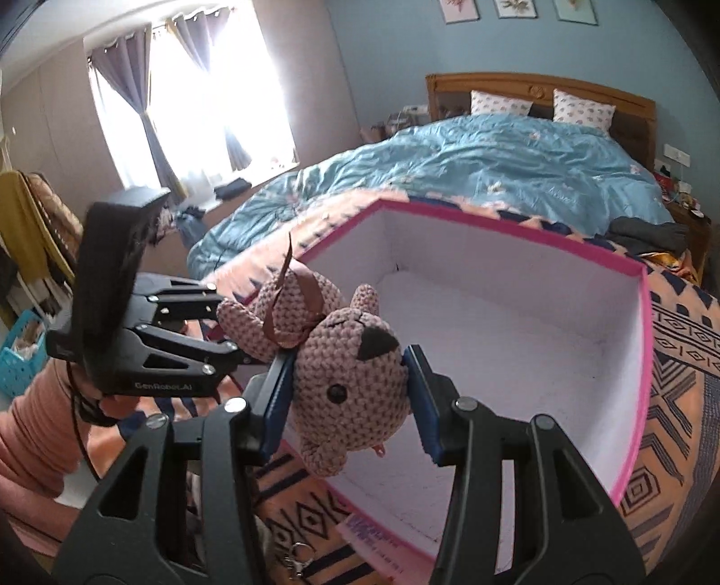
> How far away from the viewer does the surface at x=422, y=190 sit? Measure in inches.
27.4
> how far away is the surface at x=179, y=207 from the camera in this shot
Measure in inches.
74.0
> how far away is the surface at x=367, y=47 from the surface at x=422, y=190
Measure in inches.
86.8
